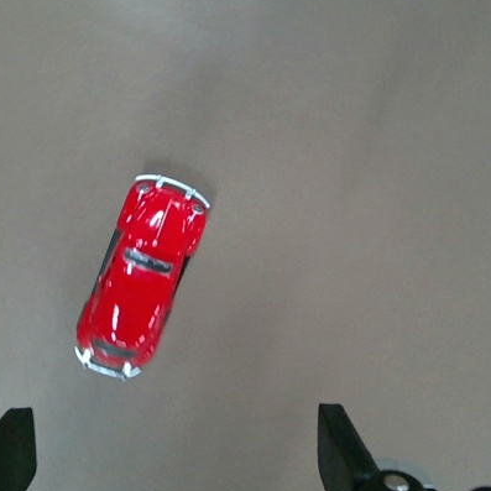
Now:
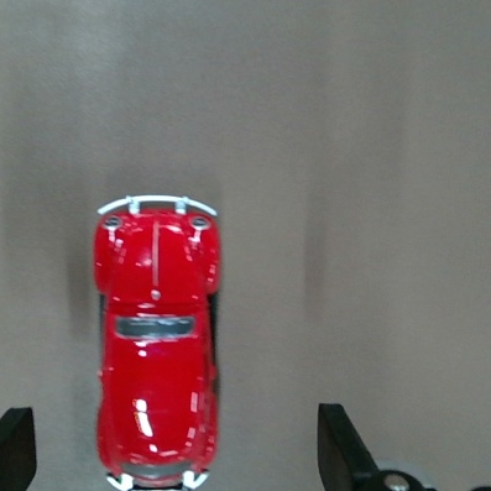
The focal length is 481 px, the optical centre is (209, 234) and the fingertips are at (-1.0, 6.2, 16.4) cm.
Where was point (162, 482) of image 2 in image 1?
[109, 363]
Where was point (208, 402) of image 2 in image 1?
[159, 325]
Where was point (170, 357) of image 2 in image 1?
[147, 284]
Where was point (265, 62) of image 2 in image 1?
[277, 122]
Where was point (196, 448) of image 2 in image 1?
[140, 349]
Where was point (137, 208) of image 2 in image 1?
[161, 185]
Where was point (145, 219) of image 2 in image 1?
[164, 194]
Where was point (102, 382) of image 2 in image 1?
[98, 286]
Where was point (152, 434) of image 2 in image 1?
[116, 328]
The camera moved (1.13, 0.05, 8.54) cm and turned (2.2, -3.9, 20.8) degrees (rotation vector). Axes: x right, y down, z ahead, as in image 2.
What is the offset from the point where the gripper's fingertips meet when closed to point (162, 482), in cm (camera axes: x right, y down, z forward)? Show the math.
Match in image 1: (109, 363)
Lens distortion: small
With the camera's turn undone = (109, 363) rotated by (-2.2, 3.9, -20.8) degrees = (197, 403)
Shift in y = 403 − 482 = -79 px
Pixels from centre = 403 − 234 = 169 px
Depth = (focal length × move down − pixels from centre × move ahead) ÷ shift = (481 × 0.05 − 169 × 8.54) ÷ (-79) = (24.05 − 1443.26) ÷ (-79) = -1419.21 ÷ (-79) = 18.0 cm
Right of the camera = (x − centre x) × depth ÷ focal length = (162 − 209) × 18.0 ÷ 481 = -1.8 cm
Down from the camera = (y − centre y) × depth ÷ focal length = (482 − 234) × 18.0 ÷ 481 = 9.3 cm
Offset = (right, down, depth) − fingertips = (-1.8, 9.3, 18.0) − (-1.0, 6.2, 16.4) = (-0.8, 3.1, 1.6) cm
Would the fingertips close on that exact spot? no
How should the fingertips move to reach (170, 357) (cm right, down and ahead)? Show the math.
Match in image 1: (147, 284)
Lens distortion: small
With the camera's turn undone = (147, 284) rotated by (-2.2, 3.9, -20.8) degrees = (204, 315)
Shift in y = 315 − 357 = -42 px
Pixels from centre = 315 − 234 = 81 px
Depth = (focal length × move down − pixels from centre × move ahead) ÷ shift = (481 × 0.05 − 81 × 8.54) ÷ (-42) = (24.05 − 691.74) ÷ (-42) = -667.69 ÷ (-42) = 15.9 cm
Right of the camera = (x − centre x) × depth ÷ focal length = (170 − 209) × 15.9 ÷ 481 = -1.3 cm
Down from the camera = (y − centre y) × depth ÷ focal length = (357 − 234) × 15.9 ÷ 481 = 4.1 cm
Offset = (right, down, depth) − fingertips = (-1.3, 4.1, 15.9) − (-1.0, 6.2, 16.4) = (-0.3, -2.1, -0.5) cm
Would the fingertips close on that exact spot? no
